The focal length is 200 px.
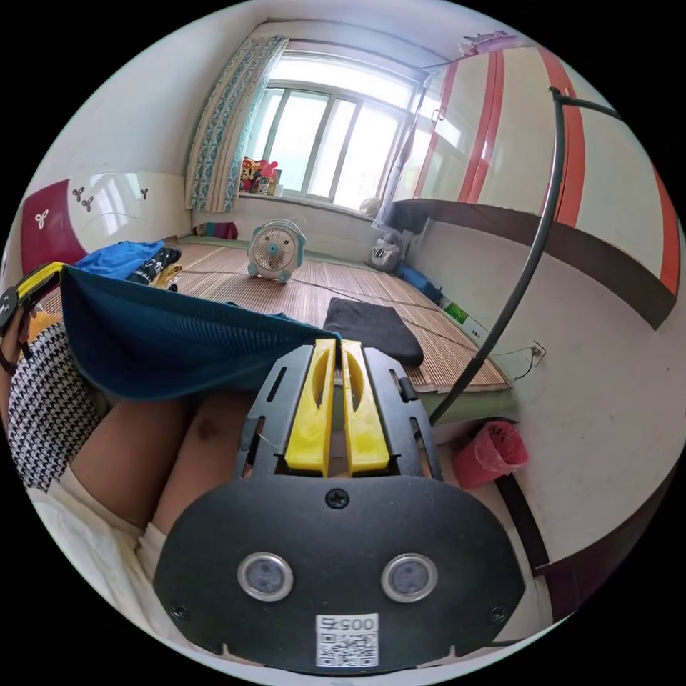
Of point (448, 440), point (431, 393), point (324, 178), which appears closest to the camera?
point (431, 393)

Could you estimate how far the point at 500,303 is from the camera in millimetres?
1043

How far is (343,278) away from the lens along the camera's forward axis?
4.381 ft

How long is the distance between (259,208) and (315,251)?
0.73 metres

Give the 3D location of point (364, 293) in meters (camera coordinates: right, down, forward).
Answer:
(0.113, -0.325, 1.192)

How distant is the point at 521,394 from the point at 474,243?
1.13 meters

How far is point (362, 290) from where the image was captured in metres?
1.22

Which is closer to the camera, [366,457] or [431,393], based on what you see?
[366,457]

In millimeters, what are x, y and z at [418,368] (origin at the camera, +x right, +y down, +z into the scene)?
(255, 77, 677)

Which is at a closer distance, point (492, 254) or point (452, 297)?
point (492, 254)

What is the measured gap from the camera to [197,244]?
1.35m

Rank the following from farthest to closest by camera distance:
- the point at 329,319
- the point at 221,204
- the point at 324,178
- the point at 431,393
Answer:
the point at 324,178
the point at 221,204
the point at 329,319
the point at 431,393

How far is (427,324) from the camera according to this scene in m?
1.02

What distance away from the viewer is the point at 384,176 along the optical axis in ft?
5.74

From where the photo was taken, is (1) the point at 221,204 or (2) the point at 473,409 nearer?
(2) the point at 473,409

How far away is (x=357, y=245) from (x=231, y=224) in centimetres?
131.4

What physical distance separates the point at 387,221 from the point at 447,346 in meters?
1.35

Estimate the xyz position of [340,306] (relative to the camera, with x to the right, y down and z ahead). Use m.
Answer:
(-0.023, -0.164, 0.800)

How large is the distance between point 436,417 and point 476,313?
1135mm

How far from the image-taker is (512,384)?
2.472 feet

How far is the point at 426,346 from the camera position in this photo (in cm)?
81.8

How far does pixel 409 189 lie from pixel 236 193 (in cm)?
155.7

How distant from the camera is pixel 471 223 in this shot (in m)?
1.07
